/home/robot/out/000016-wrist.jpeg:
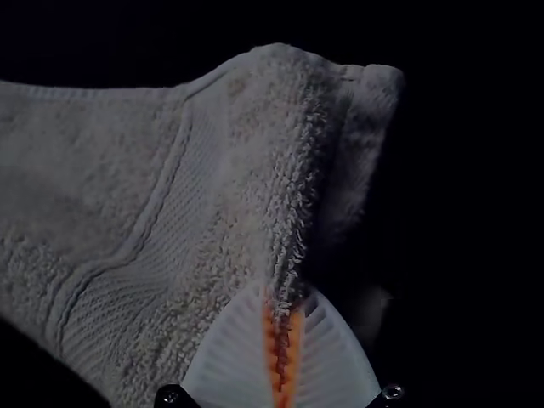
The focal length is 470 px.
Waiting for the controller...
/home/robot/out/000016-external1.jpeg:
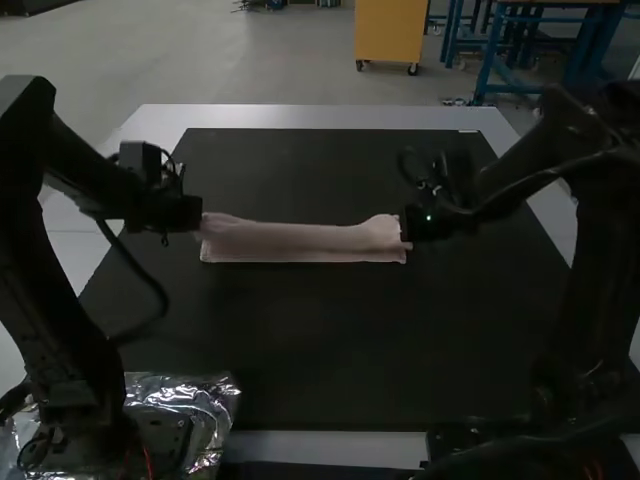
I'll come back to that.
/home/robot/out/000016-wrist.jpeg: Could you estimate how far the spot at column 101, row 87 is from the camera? 21.8 centimetres.
